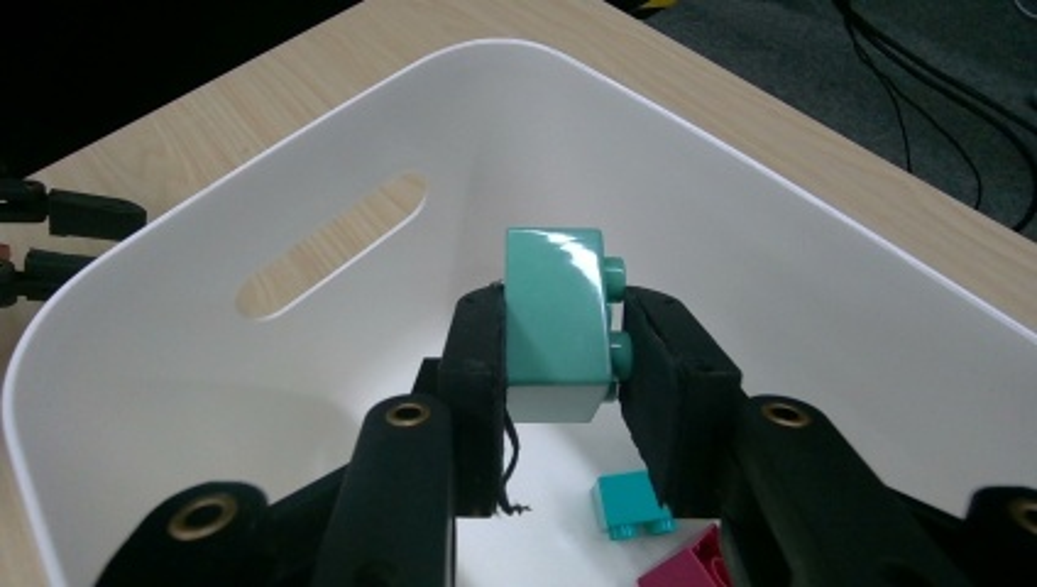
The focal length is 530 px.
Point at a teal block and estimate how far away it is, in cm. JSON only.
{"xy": [632, 517], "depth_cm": 20.6}
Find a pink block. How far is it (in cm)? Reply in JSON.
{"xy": [700, 561], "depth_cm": 20.1}
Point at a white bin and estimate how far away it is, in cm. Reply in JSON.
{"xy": [169, 395], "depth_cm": 17.3}
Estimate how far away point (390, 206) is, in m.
0.336
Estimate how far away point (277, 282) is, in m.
0.313
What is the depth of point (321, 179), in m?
0.176
